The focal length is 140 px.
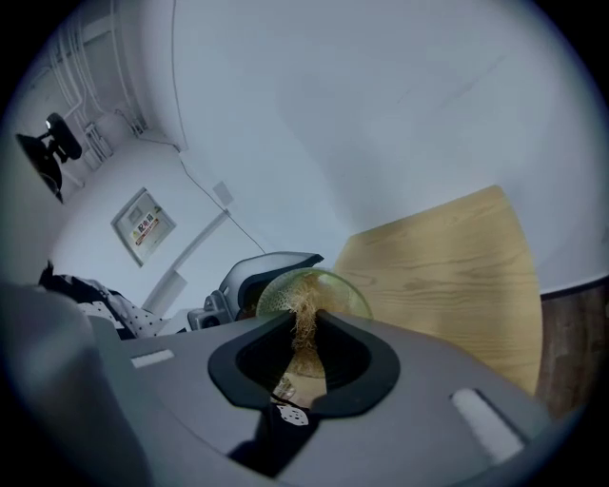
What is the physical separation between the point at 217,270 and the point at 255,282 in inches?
46.12

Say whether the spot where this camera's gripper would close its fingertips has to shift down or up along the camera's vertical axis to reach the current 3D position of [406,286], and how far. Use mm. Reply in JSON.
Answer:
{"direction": "down", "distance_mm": 57}

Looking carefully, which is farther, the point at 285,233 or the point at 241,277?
the point at 285,233

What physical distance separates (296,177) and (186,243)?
1.056 metres

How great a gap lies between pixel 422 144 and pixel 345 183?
0.885ft

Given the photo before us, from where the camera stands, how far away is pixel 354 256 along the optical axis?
21.26 inches

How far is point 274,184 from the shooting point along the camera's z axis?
0.693 m

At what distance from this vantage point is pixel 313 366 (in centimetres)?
9.1

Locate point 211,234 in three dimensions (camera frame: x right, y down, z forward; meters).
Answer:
(-0.778, -0.041, 1.072)

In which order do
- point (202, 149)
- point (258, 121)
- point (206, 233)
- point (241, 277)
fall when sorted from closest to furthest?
1. point (241, 277)
2. point (258, 121)
3. point (202, 149)
4. point (206, 233)

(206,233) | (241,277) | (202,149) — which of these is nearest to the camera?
(241,277)

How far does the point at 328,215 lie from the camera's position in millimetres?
655

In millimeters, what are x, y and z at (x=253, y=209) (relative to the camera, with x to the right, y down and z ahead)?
(-400, -229, 1061)

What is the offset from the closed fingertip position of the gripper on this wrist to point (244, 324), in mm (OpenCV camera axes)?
(-30, -2, -32)

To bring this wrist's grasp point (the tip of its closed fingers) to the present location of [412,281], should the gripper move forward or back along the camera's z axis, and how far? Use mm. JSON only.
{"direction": "forward", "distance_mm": 175}

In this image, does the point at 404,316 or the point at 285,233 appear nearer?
the point at 404,316

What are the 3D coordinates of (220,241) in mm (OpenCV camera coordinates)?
(-710, 14, 1098)

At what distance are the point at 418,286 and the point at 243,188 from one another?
1.033 metres

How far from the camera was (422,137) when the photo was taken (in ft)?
0.797

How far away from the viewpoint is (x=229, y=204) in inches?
44.23

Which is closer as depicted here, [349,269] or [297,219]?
[349,269]

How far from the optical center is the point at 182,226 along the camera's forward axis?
3.188 feet

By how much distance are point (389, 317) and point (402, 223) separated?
0.319 m

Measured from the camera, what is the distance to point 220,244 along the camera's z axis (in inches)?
43.04

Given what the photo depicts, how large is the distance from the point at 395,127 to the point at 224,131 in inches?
29.35

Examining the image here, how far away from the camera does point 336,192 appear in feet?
1.752

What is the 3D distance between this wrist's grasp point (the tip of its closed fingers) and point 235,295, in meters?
0.067
